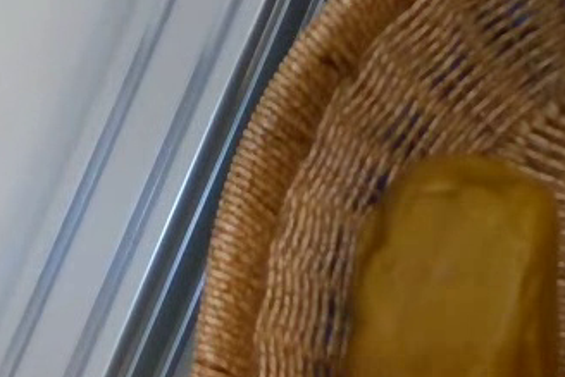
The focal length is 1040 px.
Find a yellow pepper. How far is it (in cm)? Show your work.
Location: (453, 345)
Endpoints: (352, 311), (555, 311)
Span in pixels = 555 - 352 = 203 px
Physical span ~ 5.8 cm
Distance from the camera = focal length * physical span / span in pixels = 1040 * 5.8 / 203 = 29.7 cm
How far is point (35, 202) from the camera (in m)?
0.457
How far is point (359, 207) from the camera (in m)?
0.338
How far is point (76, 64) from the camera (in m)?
0.458
